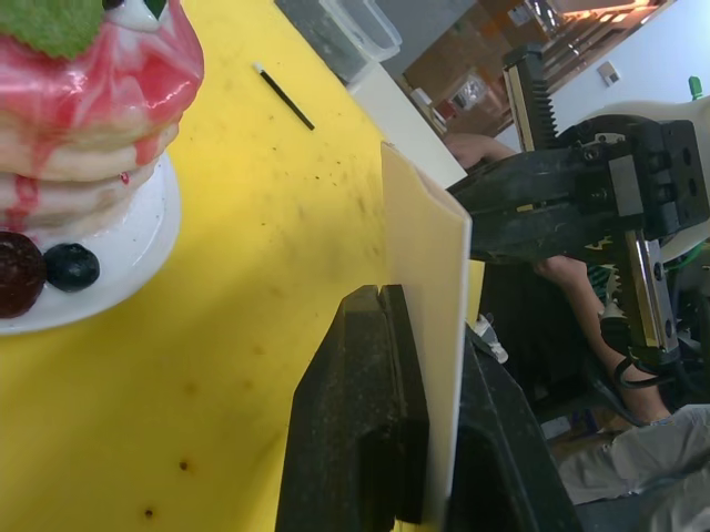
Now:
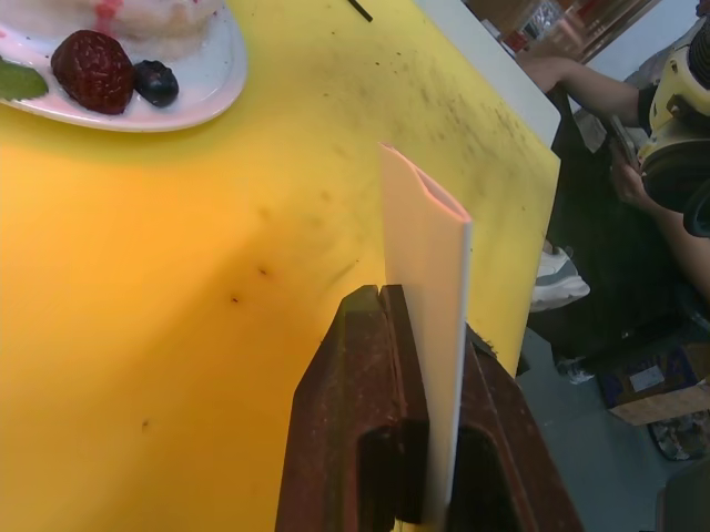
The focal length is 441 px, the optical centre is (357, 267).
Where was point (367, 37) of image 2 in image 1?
[308, 148]
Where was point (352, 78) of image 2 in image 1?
[290, 198]
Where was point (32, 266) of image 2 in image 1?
out of view
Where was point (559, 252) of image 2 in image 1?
[481, 319]
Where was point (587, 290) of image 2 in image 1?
[505, 357]
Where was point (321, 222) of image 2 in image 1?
[250, 387]
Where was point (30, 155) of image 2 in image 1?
out of view
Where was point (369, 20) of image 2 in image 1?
[312, 128]
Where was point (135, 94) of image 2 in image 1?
[47, 286]
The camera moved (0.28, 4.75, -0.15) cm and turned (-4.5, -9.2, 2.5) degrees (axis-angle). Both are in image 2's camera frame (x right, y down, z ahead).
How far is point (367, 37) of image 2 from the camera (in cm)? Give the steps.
Same point in image 1: (308, 148)
Lens distortion: small
With the camera's turn undone = (308, 148) rotated by (4.5, 9.2, -2.5) degrees = (373, 111)
Shift in y = 111 - 37 = 74 px
Pixels from centre = 111 - 267 = -156 px
Depth = (focal length * move down - pixels from centre * move ahead) / shift = (441 * 4.75 - (-156) * (-0.15)) / 74 = (2094.75 - 23.4) / 74 = 2071.35 / 74 = 28.0 cm
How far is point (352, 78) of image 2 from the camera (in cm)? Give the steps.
Same point in image 1: (290, 198)
Lens distortion: small
With the camera's turn undone = (290, 198) rotated by (4.5, 9.2, -2.5) degrees = (357, 164)
Shift in y = 164 - 78 = 86 px
Pixels from centre = 164 - 267 = -103 px
Depth = (focal length * move down - pixels from centre * move ahead) / shift = (441 * 4.75 - (-103) * (-0.15)) / 86 = (2094.75 - 15.45) / 86 = 2079.3 / 86 = 24.2 cm
